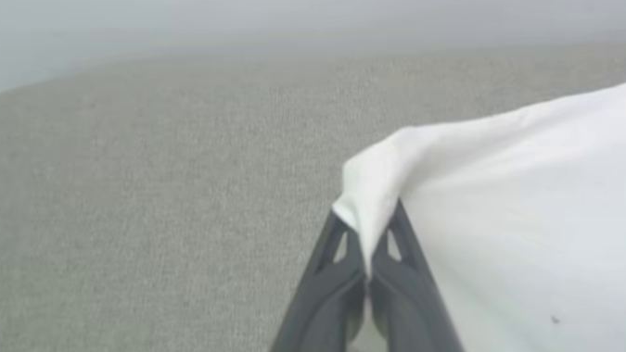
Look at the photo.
Which lies at the greater depth: point (295, 156) or point (317, 12)? Tell me briefly.
Between point (295, 156) and point (317, 12), the greater distance from the camera belongs to point (317, 12).
What's the camera depth reading for point (595, 68)? Tell me briefly.
The z-distance from the camera to point (595, 68) is 356 mm.
Who's farther from the camera here, point (384, 19) or point (245, 77)? Tell me briefly.
Of point (384, 19) and point (245, 77), the one sitting further away is point (384, 19).
Can you tell how far point (256, 179) is from the camera? Tell me briefly.
The estimated depth of point (256, 179) from the camera is 320 mm.
Need depth of point (319, 108) from the camera. Tell me briefly.
Along the camera's viewing axis, point (319, 108) is 358 mm out.
Could you tell me how far apart point (384, 19) and point (245, 77) really are? Tell me briefly.
Going straight from point (384, 19) to point (245, 77) covers 207 mm.
Please compute the straight-line distance between point (319, 108) and point (317, 12). Tell me briefly.
In the real scene, point (319, 108) and point (317, 12) are separated by 202 mm, point to point.
how far away is point (295, 156) from point (256, 179)
Tell me briefly.
A straight line from point (256, 179) to point (295, 156) would be 32 mm long.
